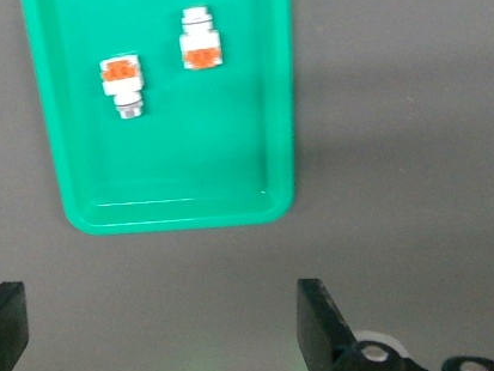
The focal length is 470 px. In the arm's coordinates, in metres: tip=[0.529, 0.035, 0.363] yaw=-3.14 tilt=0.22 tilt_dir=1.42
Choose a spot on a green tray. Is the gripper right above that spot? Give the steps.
Green tray: at (166, 166)
Where the gripper would land: (194, 92)
Error right in the picture ≈ -0.034 m
Error up in the picture ≈ -0.089 m
Picture right, in the arm's axes = (cos(yaw), sin(yaw)) = (cos(-3.14), sin(-3.14)) = (-1.000, -0.002)
Picture up, in the arm's axes = (-sin(yaw), cos(yaw)) = (0.002, -1.000)
Move = error right × picture right + error up × picture up = -0.034 × (-1.000, -0.002) + (-0.089) × (0.002, -1.000) = (0.034, 0.089) m
New position = tip + move = (0.529, 0.035) + (0.034, 0.089) = (0.563, 0.124) m
Distance to move = √(0.034² + 0.089²) = 0.095 m
Lined up (within 0.02 m)? 0.095 ≥ 0.02, so no
